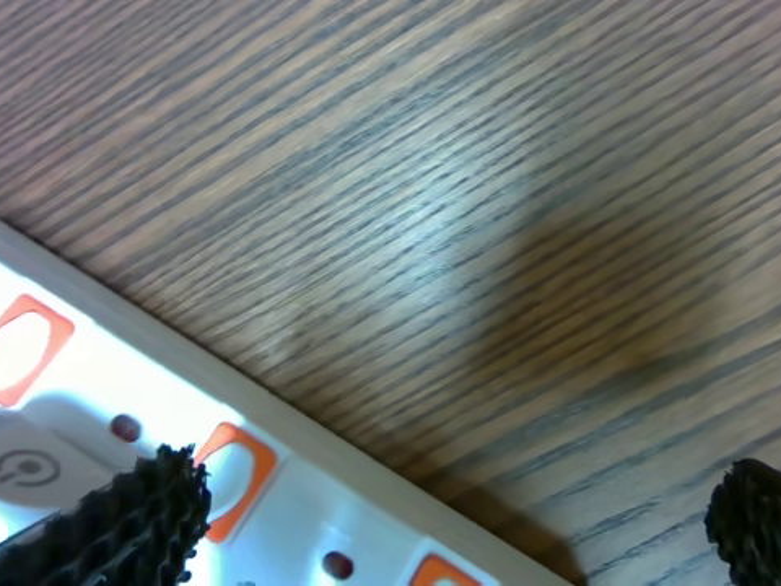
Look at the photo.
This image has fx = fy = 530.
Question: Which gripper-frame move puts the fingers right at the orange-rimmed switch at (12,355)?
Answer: You'd move 100 millimeters left, 11 millimeters up and 25 millimeters forward.

